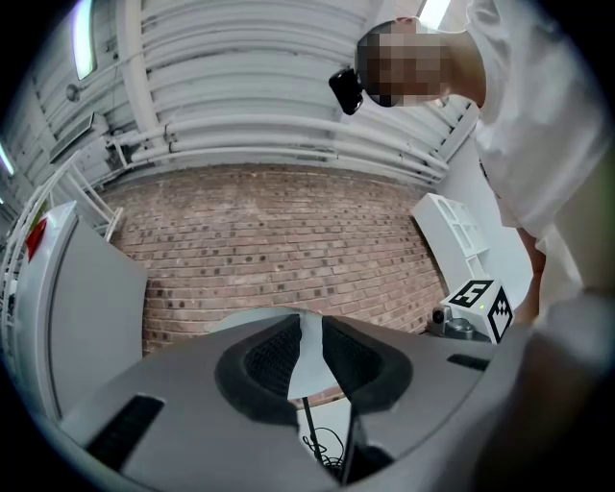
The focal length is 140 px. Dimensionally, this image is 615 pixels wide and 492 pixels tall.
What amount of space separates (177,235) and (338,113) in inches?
69.57

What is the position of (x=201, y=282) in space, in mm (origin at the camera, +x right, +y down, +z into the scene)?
(-588, 205, 673)

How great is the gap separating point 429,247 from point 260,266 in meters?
1.509

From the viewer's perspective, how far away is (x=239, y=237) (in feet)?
2.779

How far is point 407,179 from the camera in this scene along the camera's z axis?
1.793m

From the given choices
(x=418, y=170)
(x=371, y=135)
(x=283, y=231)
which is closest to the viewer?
(x=283, y=231)

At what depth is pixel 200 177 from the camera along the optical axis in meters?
1.033

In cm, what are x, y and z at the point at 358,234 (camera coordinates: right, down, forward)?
(37.6, -7.3, 105.9)

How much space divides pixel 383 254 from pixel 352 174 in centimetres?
97.0

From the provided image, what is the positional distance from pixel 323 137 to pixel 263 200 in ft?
2.751

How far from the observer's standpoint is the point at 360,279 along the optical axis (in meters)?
0.884

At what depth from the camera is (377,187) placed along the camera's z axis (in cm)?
146.3

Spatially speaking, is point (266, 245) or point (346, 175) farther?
point (346, 175)

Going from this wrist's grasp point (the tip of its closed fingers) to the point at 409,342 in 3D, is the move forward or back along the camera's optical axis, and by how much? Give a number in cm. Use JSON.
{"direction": "back", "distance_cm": 5.8}

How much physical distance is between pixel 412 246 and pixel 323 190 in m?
0.943

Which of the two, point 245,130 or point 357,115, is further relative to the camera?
point 357,115

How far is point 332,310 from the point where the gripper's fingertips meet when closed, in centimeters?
72.8

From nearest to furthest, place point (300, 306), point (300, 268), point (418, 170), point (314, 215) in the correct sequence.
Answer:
point (300, 306), point (300, 268), point (314, 215), point (418, 170)

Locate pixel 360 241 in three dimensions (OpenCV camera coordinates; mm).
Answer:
(380, -21, 1029)

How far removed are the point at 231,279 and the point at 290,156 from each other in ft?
4.151

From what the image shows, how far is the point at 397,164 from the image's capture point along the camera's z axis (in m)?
1.549

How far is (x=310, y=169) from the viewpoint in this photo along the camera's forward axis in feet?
4.455

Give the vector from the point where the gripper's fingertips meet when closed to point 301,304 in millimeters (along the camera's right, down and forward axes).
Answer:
(-50, 265, 630)

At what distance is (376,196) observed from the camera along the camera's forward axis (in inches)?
53.78

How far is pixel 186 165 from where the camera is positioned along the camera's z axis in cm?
106.7

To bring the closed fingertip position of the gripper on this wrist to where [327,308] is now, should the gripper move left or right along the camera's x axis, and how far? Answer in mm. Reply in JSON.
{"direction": "right", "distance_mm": 92}

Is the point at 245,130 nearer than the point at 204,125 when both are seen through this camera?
No
